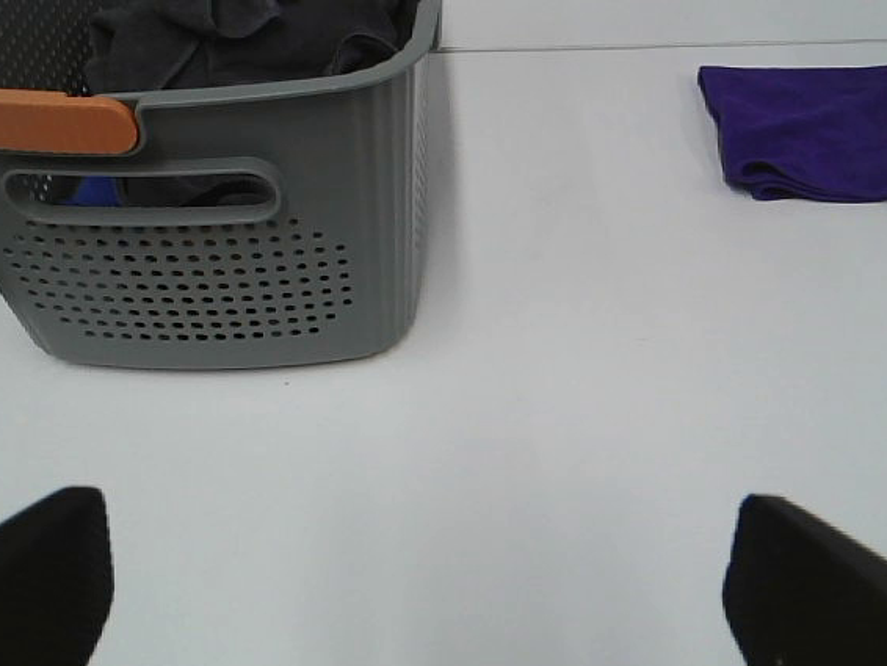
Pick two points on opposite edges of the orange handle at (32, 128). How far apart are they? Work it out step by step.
Physical size ≈ 2.5 cm
Edge pixels: (31, 153), (34, 92)
Size in pixels = √((34 − 31)² + (153 − 92)²) = 61 px
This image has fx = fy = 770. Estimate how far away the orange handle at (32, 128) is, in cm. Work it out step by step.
Depth = focal length × physical size ÷ size in pixels = 770 × 2.5 ÷ 61 = 31.6 cm
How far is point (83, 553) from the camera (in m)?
0.111
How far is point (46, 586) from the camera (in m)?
0.101
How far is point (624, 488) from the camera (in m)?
0.394
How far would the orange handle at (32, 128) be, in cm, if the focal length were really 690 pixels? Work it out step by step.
Depth = focal length × physical size ÷ size in pixels = 690 × 2.5 ÷ 61 = 28.3 cm
